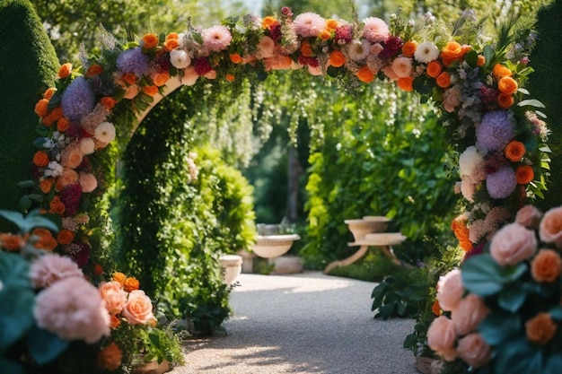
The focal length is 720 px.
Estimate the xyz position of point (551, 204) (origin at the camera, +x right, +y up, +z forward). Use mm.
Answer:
(1832, -122, 4883)

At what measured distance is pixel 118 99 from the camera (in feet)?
17.2

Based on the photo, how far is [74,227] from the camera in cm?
505

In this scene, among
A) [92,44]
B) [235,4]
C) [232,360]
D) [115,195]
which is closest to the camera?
[232,360]

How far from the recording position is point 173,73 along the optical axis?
5340mm

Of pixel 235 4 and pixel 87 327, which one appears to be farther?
pixel 235 4

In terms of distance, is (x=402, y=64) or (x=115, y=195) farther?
(x=115, y=195)

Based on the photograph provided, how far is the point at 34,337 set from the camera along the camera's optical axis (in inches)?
124

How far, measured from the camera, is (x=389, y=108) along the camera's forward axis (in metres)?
7.95

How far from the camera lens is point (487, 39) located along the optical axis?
509cm

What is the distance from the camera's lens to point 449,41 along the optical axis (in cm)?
495

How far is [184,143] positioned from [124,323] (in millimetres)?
2776

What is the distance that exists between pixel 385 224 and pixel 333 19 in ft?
21.2

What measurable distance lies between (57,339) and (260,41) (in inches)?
113

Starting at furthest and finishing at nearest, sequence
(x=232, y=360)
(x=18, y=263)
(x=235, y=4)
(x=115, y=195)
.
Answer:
(x=235, y=4) → (x=115, y=195) → (x=232, y=360) → (x=18, y=263)

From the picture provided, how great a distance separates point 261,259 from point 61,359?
29.1 ft

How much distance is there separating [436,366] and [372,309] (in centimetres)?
359

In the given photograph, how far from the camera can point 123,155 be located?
6809mm

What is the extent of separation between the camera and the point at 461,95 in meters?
4.80

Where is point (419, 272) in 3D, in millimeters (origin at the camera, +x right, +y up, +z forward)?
(1688, -1038, 8781)

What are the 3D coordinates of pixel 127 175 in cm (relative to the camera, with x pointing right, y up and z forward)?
(-145, 11, 679)

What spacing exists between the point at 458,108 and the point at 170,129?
9.71ft

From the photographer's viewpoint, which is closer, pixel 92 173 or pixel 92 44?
pixel 92 173
